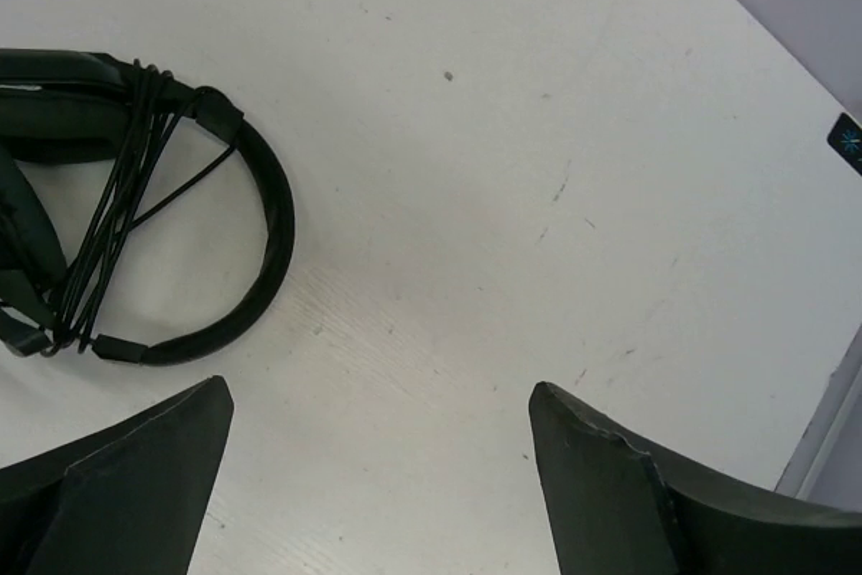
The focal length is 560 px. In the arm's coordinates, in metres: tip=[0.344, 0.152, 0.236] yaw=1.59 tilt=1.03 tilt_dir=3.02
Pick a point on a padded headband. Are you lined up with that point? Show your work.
Padded headband: at (55, 107)
Where the gripper would land if lowered vertically: (315, 399)
Offset right in the image ~ -0.134 m
Offset up in the image ~ 0.137 m
Image right, in the arm's axes = (cos(yaw), sin(yaw)) = (cos(1.59), sin(1.59)) = (-0.019, 1.000)
Image up, in the arm's axes = (-sin(yaw), cos(yaw)) = (-1.000, -0.019)
Move = offset right * image right + offset up * image up = -0.134 * (-0.019, 1.000) + 0.137 * (-1.000, -0.019) = (-0.134, -0.137) m
New position = tip + move = (0.344, 0.152) + (-0.134, -0.137) = (0.210, 0.015) m
Length of the move = sqrt((-0.134)**2 + (-0.137)**2) = 0.192 m
Lined up (within 0.02 m)? 0.192 >= 0.02, so no
